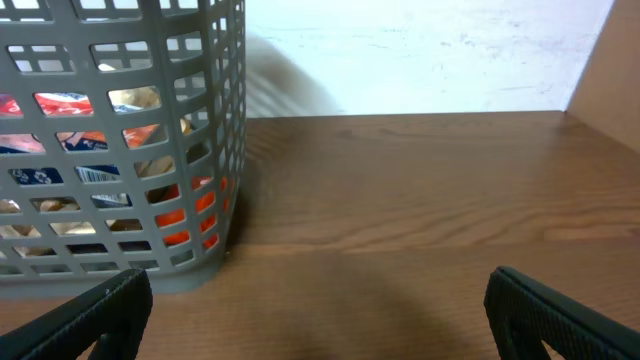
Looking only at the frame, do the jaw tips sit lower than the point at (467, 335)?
no
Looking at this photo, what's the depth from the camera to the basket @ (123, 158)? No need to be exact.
189 mm
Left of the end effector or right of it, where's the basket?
left
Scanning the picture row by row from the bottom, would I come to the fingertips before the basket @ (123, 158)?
yes
